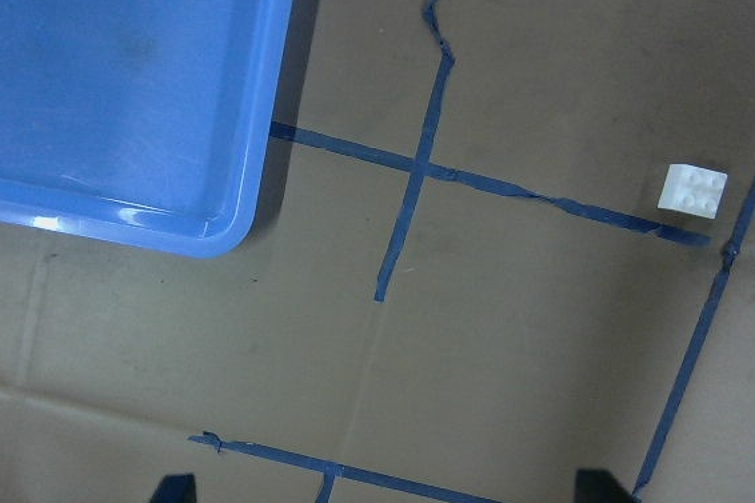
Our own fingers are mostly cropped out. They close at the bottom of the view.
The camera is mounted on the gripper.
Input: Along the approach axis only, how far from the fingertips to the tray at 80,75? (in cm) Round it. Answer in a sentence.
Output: Counting only the direction the gripper points, the tray at 80,75 is ahead of the jaw tips by 29 cm.
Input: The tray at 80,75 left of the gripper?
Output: yep
